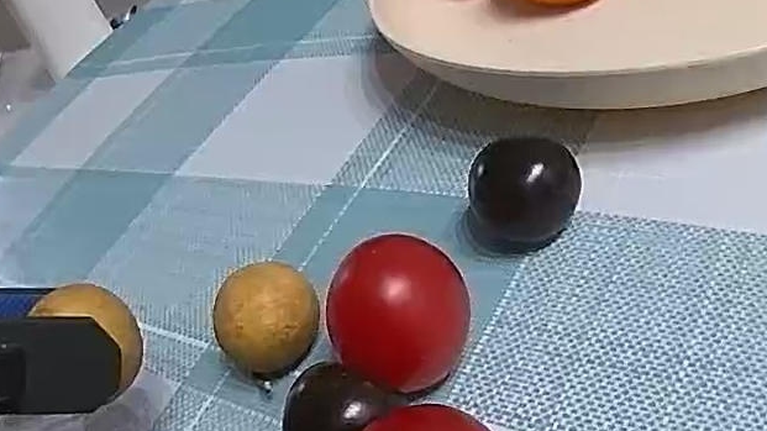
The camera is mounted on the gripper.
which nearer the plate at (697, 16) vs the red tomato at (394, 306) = the red tomato
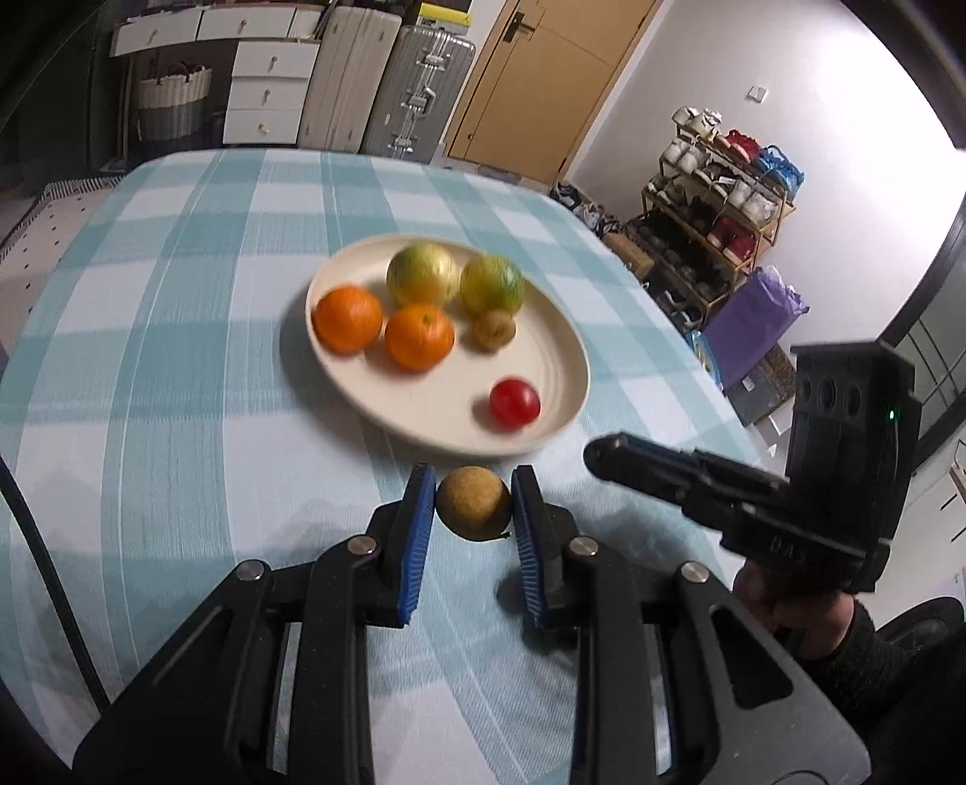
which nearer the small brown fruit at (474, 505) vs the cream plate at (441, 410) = the small brown fruit
